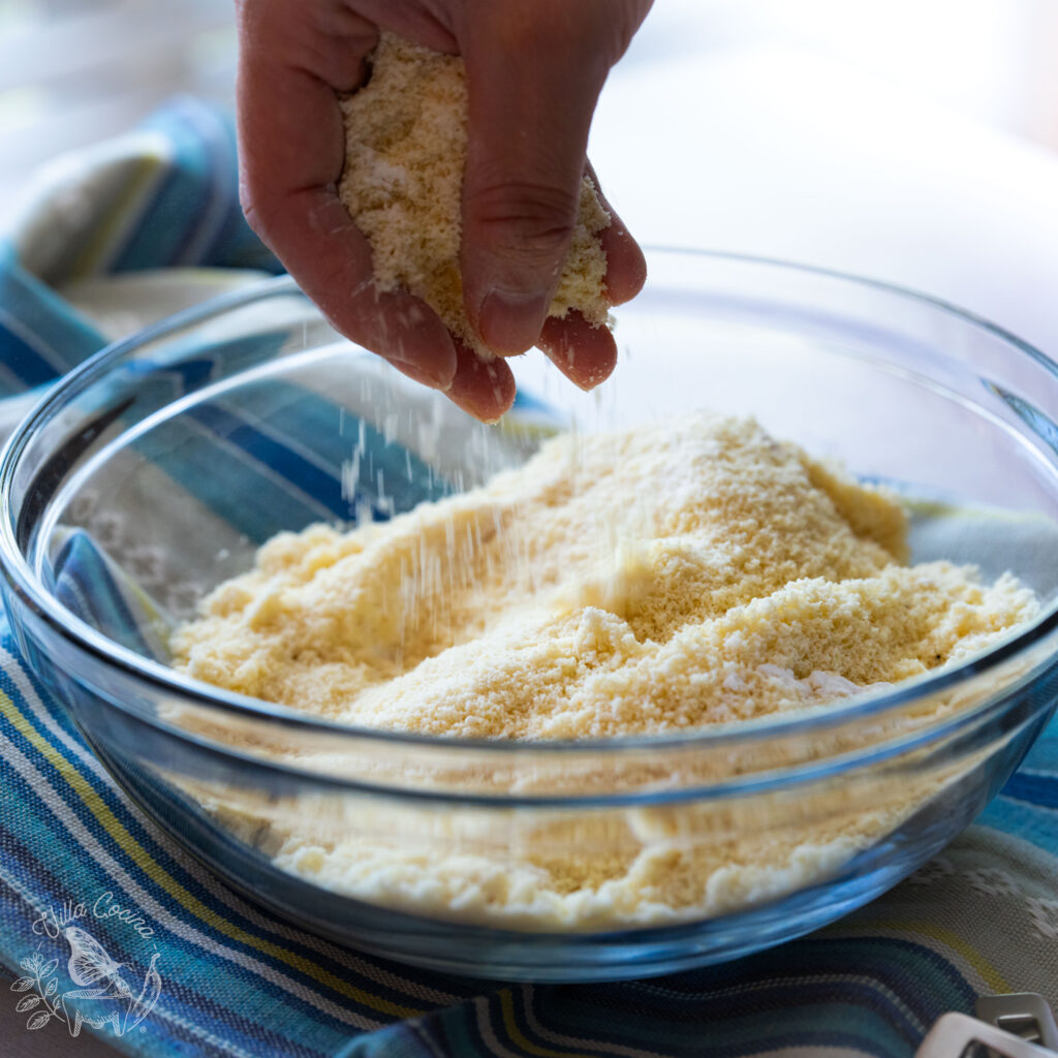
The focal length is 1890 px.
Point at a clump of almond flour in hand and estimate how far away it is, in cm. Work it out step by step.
Location: (431, 188)
Endpoints: (361, 90), (599, 324)
Span in the image = sqrt((599 - 361)^2 + (324 - 90)^2) = 334 px
Physical span: about 7.3 cm
Depth = focal length * physical span / span in the image = 1890 * 7.3 / 334 = 41.3 cm
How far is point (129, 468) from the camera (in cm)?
51.7
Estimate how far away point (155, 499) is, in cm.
52.1
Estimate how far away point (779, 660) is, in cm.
39.7
